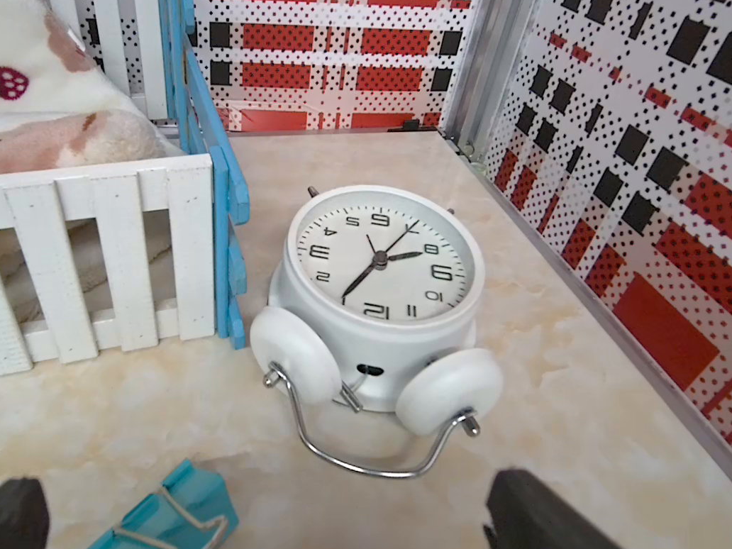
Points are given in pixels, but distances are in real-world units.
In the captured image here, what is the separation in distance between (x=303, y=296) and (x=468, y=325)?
0.079m

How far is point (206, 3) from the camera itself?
40.0cm

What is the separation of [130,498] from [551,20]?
0.468m

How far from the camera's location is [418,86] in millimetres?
511

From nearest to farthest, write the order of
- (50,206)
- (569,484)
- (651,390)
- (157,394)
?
(50,206) → (157,394) → (569,484) → (651,390)

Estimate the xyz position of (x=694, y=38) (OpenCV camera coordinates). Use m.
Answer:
(0.200, -0.141, 0.346)

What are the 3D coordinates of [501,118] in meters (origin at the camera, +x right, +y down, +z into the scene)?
(0.132, -0.150, 0.523)

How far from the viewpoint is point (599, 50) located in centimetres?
40.8

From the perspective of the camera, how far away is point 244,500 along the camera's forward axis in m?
0.202

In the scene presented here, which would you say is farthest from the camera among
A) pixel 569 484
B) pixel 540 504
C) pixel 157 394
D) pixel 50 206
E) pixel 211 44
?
pixel 211 44

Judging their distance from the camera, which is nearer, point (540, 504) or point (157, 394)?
point (540, 504)

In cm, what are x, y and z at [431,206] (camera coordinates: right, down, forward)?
(3.4, -3.7, 28.7)

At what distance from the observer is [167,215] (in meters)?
0.213

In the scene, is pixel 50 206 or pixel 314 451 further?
pixel 314 451

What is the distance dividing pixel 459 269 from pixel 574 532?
0.183 m

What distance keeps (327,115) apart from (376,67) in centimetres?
6.5

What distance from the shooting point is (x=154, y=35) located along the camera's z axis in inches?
14.63

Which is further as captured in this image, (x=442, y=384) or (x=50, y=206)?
(x=442, y=384)

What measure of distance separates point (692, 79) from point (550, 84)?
126mm

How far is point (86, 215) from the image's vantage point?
0.181 meters

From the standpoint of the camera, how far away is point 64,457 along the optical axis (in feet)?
0.635

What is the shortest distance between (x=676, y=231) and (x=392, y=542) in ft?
0.931

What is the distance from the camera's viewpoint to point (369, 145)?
0.460 m
